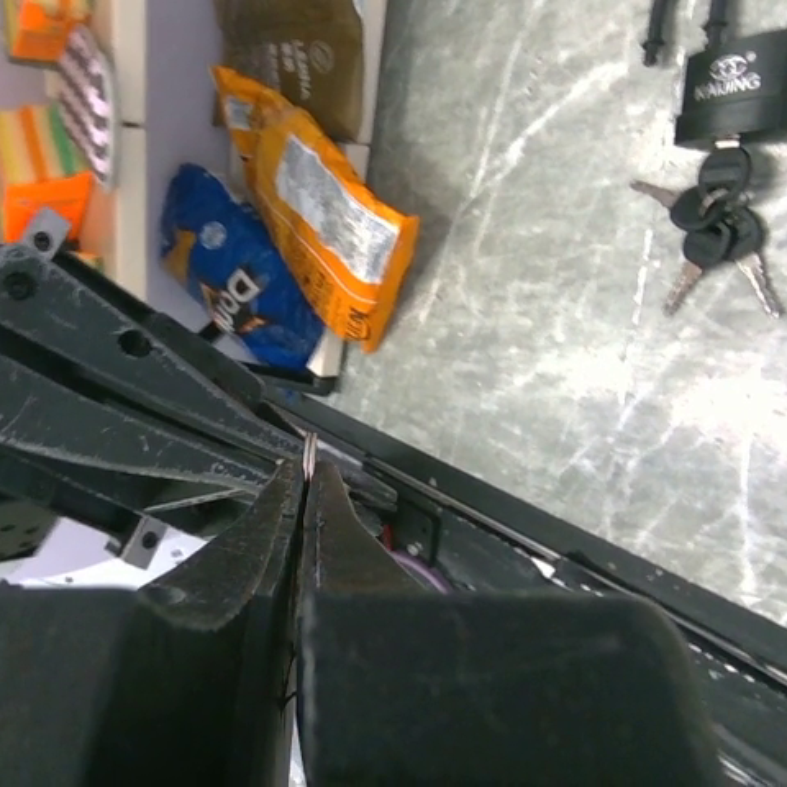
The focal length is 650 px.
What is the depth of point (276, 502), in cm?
11.1
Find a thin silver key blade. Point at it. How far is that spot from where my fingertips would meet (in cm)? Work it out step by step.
Where the fingertips would meet: at (310, 470), depth ≈ 14.9 cm
Thin silver key blade: at (753, 266), depth ≈ 35.3 cm
Forward = object depth - fingertip depth = 35.3 - 14.9 = 20.4 cm
Right of the fingertips ≈ 23.8 cm
Down from the fingertips ≈ -8.7 cm
Distance = sqrt(forward^2 + right^2 + down^2) = sqrt(20.4^2 + 23.8^2 + (-8.7)^2) = 32.5 cm
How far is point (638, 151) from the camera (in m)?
0.397
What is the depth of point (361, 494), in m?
0.171
